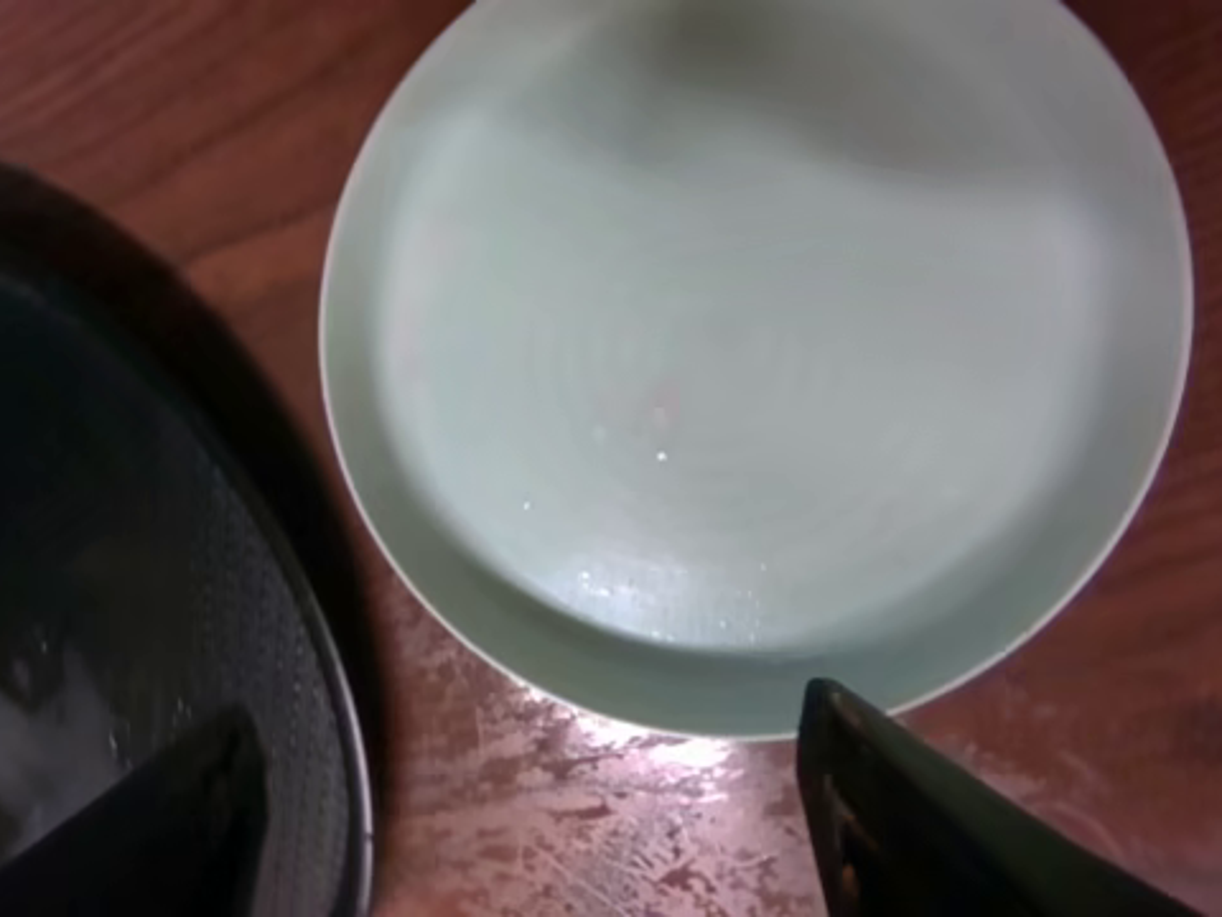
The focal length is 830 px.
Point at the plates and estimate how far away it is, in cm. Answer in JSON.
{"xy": [759, 360], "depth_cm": 20.4}
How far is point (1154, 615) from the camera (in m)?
0.198
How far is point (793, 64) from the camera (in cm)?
19.0
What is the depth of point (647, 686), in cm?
21.7
